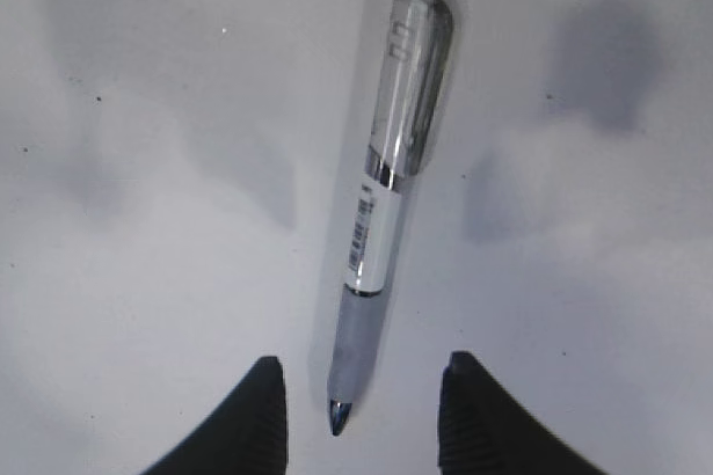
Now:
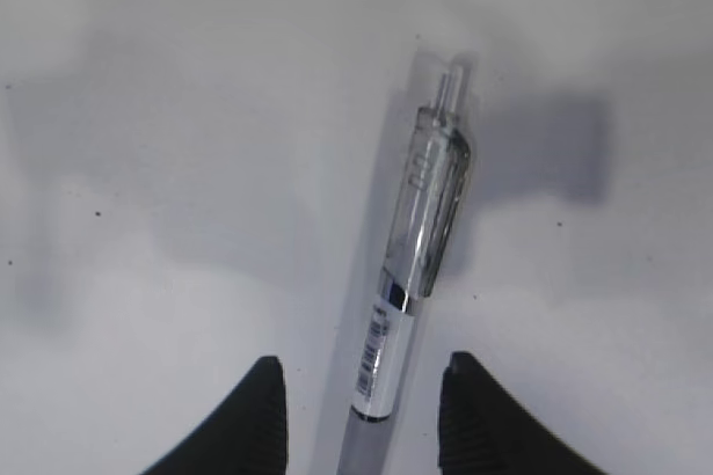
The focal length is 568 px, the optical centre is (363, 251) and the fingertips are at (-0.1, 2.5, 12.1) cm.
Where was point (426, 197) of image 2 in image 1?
[408, 68]
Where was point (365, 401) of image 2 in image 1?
[356, 277]
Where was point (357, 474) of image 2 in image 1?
[352, 348]
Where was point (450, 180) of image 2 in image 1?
[433, 50]
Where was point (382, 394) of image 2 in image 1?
[372, 270]
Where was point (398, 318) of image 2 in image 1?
[385, 195]
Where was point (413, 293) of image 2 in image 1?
[399, 171]
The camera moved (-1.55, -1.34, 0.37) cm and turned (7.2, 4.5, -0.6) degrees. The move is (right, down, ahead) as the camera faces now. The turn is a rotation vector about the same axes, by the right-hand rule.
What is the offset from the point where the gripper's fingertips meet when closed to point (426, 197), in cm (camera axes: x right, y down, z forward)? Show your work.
Match in image 1: (408, 68)
Lens distortion: small
Without the rotation = (408, 68) rotated by (-7.2, -4.5, 0.6) degrees = (364, 145)
Shift in x = 364 - 426 = -62 px
Pixels from centre = 364 - 363 = 1 px
Depth = (focal length * move right - pixels from centre * move ahead) / shift = (568 * (-1.55) - 1 * 0.37) / (-62) = (-880.4 - 0.37) / (-62) = -880.77 / (-62) = 14.2 cm
Right of the camera = (x - centre x) * depth / focal length = (426 - 363) * 14.2 / 568 = 1.6 cm
Down from the camera = (y - centre y) * depth / focal length = (197 - 251) * 14.2 / 568 = -1.3 cm
From the fingertips = (right, down, depth) - fingertips = (1.6, -1.3, 14.2) - (-0.1, 2.5, 12.1) = (1.7, -3.8, 2.1) cm
Between the fingers? no
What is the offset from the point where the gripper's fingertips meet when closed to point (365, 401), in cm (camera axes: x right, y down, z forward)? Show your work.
Match in image 1: (356, 277)
Lens distortion: small
Without the rotation = (356, 277) rotated by (-7.2, -4.5, 0.6) degrees = (310, 349)
Shift in x = 310 - 365 = -55 px
Pixels from centre = 310 - 363 = -53 px
Depth = (focal length * move right - pixels from centre * move ahead) / shift = (568 * (-1.55) - (-53) * 0.37) / (-55) = (-880.4 - (-19.61)) / (-55) = -860.79 / (-55) = 15.7 cm
Right of the camera = (x - centre x) * depth / focal length = (365 - 363) * 15.7 / 568 = 0.1 cm
Down from the camera = (y - centre y) * depth / focal length = (401 - 251) * 15.7 / 568 = 4.1 cm
From the fingertips = (right, down, depth) - fingertips = (0.1, 4.1, 15.7) - (-0.1, 2.5, 12.1) = (0.2, 1.6, 3.6) cm
Between the fingers? no
